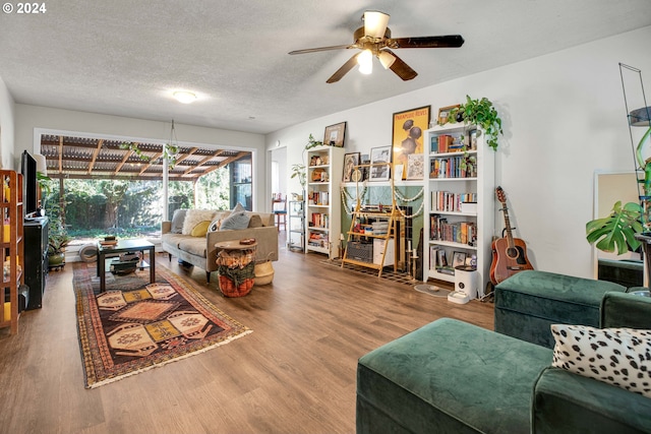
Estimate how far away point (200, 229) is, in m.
4.871
